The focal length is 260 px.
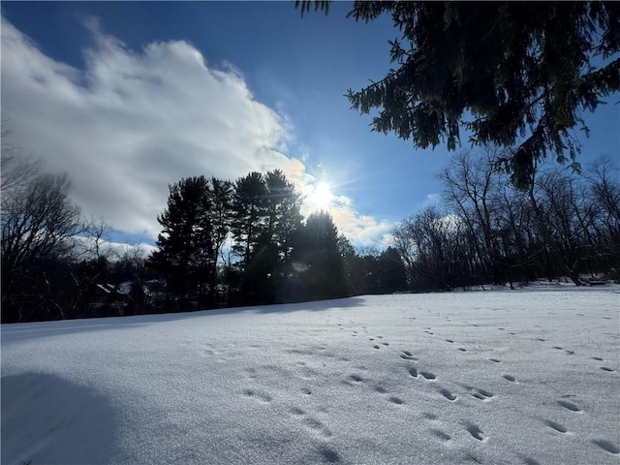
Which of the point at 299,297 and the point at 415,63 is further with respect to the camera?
the point at 299,297

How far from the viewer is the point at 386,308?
26.5ft

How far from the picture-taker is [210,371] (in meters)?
2.81

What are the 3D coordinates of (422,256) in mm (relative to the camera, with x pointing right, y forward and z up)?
(15491, 36219, -3258)

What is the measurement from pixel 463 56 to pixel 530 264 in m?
26.2

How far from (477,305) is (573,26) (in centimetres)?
689

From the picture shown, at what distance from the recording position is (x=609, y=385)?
2.41m

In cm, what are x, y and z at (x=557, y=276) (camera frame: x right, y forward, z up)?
(2238, 2386, -399)

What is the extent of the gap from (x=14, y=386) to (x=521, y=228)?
110 ft

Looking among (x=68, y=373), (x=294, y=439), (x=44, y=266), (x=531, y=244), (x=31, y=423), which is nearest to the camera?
(x=294, y=439)

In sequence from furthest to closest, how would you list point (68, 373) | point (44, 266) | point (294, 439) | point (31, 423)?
point (44, 266) → point (68, 373) → point (31, 423) → point (294, 439)

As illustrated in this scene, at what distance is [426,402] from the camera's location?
2.20 metres

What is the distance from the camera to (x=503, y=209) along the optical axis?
2589cm

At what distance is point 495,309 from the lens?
6.53m

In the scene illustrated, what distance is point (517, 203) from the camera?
81.4 feet

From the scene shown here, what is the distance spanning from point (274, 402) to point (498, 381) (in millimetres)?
2113

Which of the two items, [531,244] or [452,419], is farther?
[531,244]

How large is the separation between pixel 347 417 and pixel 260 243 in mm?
19646

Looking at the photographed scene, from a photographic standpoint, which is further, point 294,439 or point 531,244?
point 531,244

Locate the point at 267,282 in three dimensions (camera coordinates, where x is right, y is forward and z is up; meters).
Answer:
(-3.17, 19.83, -3.75)

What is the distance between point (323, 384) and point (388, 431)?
801mm

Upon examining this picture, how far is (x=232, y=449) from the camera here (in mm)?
1689

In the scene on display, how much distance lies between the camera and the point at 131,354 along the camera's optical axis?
11.4ft
